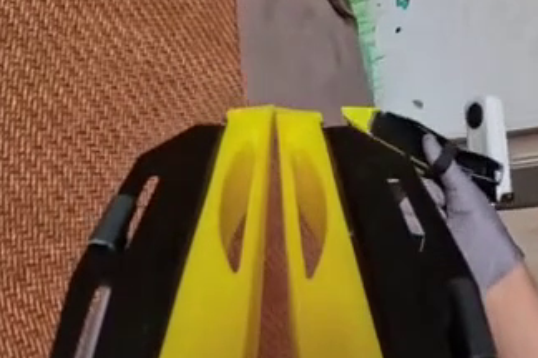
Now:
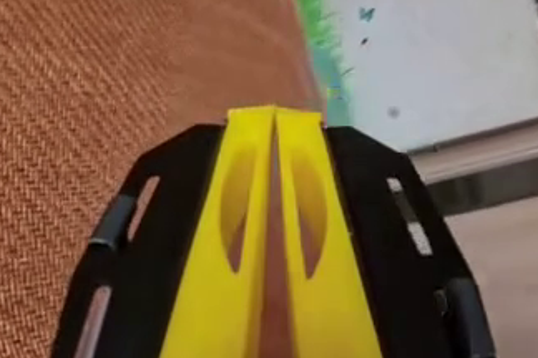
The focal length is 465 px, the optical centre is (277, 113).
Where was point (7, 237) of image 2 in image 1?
[66, 197]
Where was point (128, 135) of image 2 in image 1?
[183, 106]
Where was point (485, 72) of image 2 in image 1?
[514, 72]
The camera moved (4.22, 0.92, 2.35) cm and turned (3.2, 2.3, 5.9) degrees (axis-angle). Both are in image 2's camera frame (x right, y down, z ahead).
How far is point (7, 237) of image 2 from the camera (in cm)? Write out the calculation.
In image 1: (66, 197)
Lens distortion: too large to triangulate
Depth by eye ≈ 38.5 cm
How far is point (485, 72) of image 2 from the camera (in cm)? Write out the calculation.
In image 1: (514, 72)
Lens distortion: too large to triangulate
Depth by eye ≈ 246.0 cm
